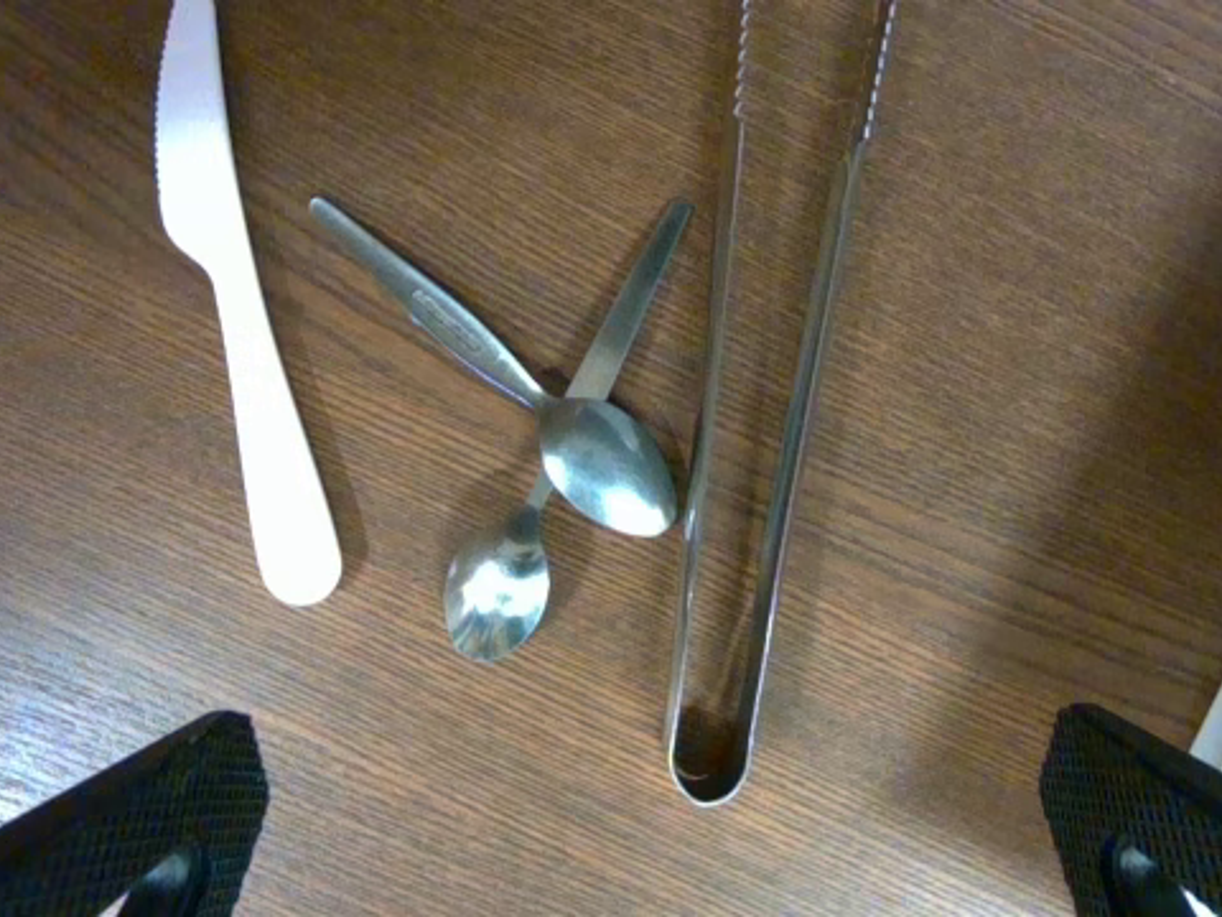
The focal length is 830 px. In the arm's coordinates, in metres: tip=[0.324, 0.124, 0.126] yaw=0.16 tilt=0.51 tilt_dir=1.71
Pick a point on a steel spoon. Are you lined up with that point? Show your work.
Steel spoon: at (602, 457)
Spot straight below the gripper: (648, 608)
Error right in the picture ~ -0.013 m
Error up in the picture ~ 0.041 m
Picture right, in the arm's axes = (cos(yaw), sin(yaw)) = (cos(0.16), sin(0.16)) = (0.987, 0.159)
Picture up, in the arm's axes = (-sin(yaw), cos(yaw)) = (-0.159, 0.987)
Move = error right * picture right + error up * picture up = -0.013 * (0.987, 0.159) + 0.041 * (-0.159, 0.987) = (-0.019, 0.038) m
Goal = tip + move = (0.324, 0.124) + (-0.019, 0.038) = (0.305, 0.162) m
Length of the move = sqrt((-0.019)**2 + 0.038**2) = 0.042 m
Lined up (within 0.02 m)? 0.042 >= 0.02, so no
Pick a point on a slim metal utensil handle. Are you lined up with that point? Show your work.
Slim metal utensil handle: at (711, 788)
Spot straight below the gripper: (648, 608)
Error right in the picture ~ 0.018 m
Error up in the picture ~ -0.050 m
Picture right, in the arm's axes = (cos(yaw), sin(yaw)) = (cos(0.16), sin(0.16)) = (0.987, 0.159)
Picture up, in the arm's axes = (-sin(yaw), cos(yaw)) = (-0.159, 0.987)
Move = error right * picture right + error up * picture up = 0.018 * (0.987, 0.159) + (-0.050) * (-0.159, 0.987) = (0.026, -0.046) m
Goal = tip + move = (0.324, 0.124) + (0.026, -0.046) = (0.350, 0.078) m
Length of the move = sqrt(0.026**2 + (-0.046)**2) = 0.053 m
Lined up (within 0.02 m)? 0.053 >= 0.02, so no
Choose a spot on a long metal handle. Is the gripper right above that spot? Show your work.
Long metal handle: at (439, 314)
Spot straight below the gripper: (648, 608)
Error right in the picture ~ -0.059 m
Error up in the picture ~ 0.080 m
Picture right, in the arm's axes = (cos(yaw), sin(yaw)) = (cos(0.16), sin(0.16)) = (0.987, 0.159)
Picture up, in the arm's axes = (-sin(yaw), cos(yaw)) = (-0.159, 0.987)
Move = error right * picture right + error up * picture up = -0.059 * (0.987, 0.159) + 0.080 * (-0.159, 0.987) = (-0.071, 0.070) m
Goal = tip + move = (0.324, 0.124) + (-0.071, 0.070) = (0.253, 0.194) m
Length of the move = sqrt((-0.071)**2 + 0.070**2) = 0.100 m
Lined up (within 0.02 m)? 0.100 >= 0.02, so no
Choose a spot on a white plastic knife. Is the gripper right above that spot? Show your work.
White plastic knife: at (202, 212)
Spot straight below the gripper: (648, 608)
Error right in the picture ~ -0.125 m
Error up in the picture ~ 0.107 m
Picture right, in the arm's axes = (cos(yaw), sin(yaw)) = (cos(0.16), sin(0.16)) = (0.987, 0.159)
Picture up, in the arm's axes = (-sin(yaw), cos(yaw)) = (-0.159, 0.987)
Move = error right * picture right + error up * picture up = -0.125 * (0.987, 0.159) + 0.107 * (-0.159, 0.987) = (-0.140, 0.086) m
Goal = tip + move = (0.324, 0.124) + (-0.140, 0.086) = (0.184, 0.210) m
Length of the move = sqrt((-0.140)**2 + 0.086**2) = 0.164 m
Lined up (within 0.02 m)? 0.164 >= 0.02, so no
